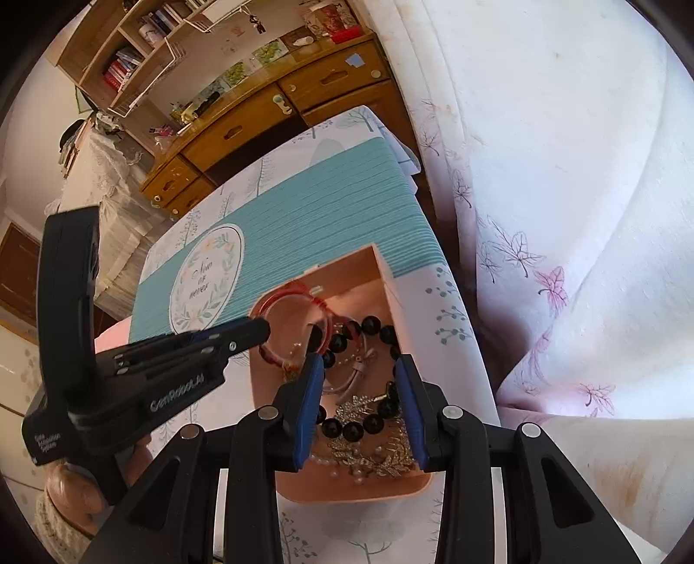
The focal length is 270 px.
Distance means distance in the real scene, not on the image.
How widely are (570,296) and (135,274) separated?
1.952m

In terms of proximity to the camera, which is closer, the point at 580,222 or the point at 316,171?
the point at 580,222

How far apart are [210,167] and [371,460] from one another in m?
1.169

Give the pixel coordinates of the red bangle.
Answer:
(284, 290)

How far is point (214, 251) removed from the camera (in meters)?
0.389

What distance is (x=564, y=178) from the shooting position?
0.158 m

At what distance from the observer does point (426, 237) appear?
0.794 ft

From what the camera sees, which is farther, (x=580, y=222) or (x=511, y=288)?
(x=511, y=288)

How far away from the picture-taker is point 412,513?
15.3 centimetres

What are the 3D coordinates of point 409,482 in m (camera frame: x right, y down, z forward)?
(0.035, 0.126, 0.147)

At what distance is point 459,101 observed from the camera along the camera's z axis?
204 mm

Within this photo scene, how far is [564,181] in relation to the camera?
0.160 meters

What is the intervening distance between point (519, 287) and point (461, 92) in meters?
0.314

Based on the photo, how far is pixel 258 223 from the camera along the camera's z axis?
1.191 ft

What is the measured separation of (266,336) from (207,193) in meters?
1.148

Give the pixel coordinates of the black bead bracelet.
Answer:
[369,423]

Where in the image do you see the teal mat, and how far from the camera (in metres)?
(325, 208), 0.313 metres

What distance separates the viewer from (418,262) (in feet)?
0.772

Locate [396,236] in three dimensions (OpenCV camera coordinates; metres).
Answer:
(0.038, -0.060, 0.256)

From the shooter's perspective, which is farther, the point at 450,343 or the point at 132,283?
the point at 132,283

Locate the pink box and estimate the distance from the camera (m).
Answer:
[348, 283], 0.241 m
